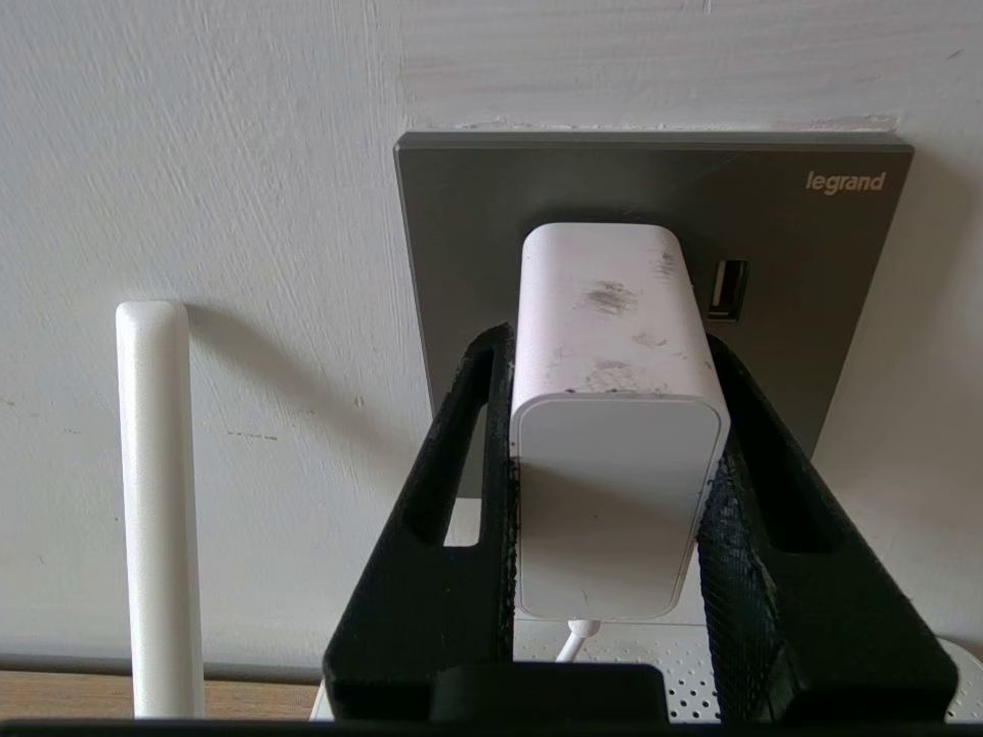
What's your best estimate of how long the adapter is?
7.1cm

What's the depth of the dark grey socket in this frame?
13.0cm

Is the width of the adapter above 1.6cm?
yes

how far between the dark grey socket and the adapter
6.0cm

